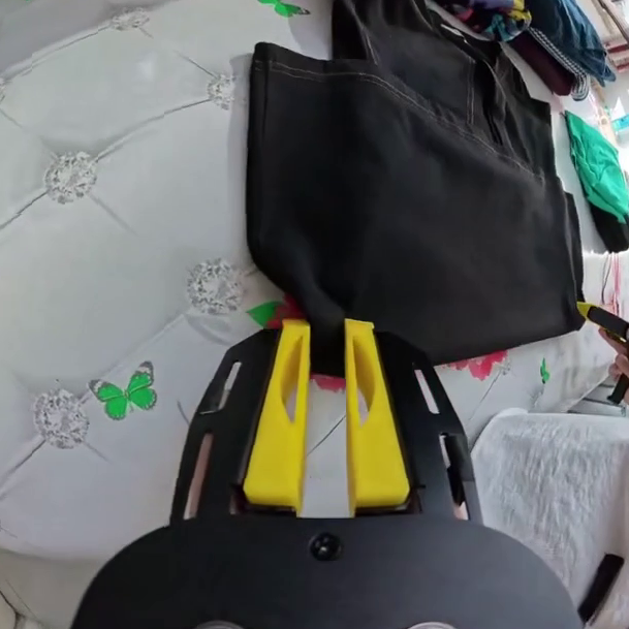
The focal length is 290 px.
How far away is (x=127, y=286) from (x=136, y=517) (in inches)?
6.16

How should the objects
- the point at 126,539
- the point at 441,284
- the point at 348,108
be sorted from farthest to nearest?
the point at 441,284 → the point at 348,108 → the point at 126,539

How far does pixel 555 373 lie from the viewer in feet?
1.237

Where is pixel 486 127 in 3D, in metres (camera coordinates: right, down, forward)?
(0.223, -0.248, 0.294)

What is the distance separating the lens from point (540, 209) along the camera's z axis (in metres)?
0.336

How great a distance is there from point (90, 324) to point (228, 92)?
0.616ft

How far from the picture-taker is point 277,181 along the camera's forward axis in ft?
0.627

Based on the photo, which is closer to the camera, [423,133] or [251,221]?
[251,221]

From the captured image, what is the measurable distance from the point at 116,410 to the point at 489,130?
0.486m

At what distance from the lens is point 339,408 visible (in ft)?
0.682

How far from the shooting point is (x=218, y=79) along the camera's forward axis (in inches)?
6.81

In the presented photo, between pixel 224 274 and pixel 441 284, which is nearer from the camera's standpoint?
pixel 224 274

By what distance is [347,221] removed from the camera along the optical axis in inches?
8.21

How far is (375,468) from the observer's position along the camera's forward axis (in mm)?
65

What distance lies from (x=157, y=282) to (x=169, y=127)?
0.355ft

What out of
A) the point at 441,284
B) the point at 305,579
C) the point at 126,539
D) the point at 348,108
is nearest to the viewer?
the point at 305,579

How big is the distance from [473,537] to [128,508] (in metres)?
0.209

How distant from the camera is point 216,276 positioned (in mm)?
180

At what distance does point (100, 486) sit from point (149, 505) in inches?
1.39

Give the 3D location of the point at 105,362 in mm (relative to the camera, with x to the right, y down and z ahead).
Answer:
(-127, 28, 150)

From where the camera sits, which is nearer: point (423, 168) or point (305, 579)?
point (305, 579)

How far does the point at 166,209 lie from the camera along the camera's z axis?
0.166 m

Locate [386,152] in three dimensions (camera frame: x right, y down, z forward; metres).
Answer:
(0.058, -0.134, 0.214)
